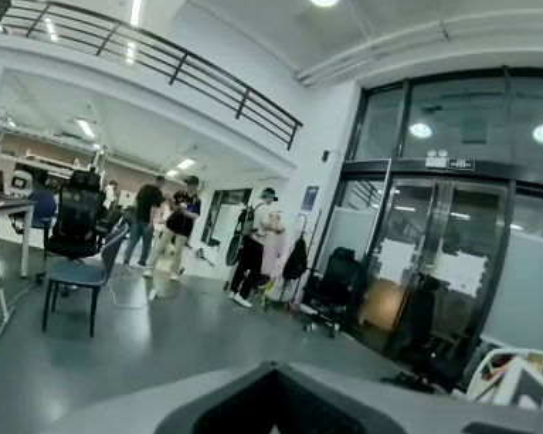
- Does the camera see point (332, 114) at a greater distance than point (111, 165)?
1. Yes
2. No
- 2
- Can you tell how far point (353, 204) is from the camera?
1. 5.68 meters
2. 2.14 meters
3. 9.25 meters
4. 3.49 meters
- 4
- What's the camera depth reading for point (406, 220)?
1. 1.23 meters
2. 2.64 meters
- 2
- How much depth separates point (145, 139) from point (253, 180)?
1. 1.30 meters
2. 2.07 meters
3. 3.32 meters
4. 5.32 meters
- 1
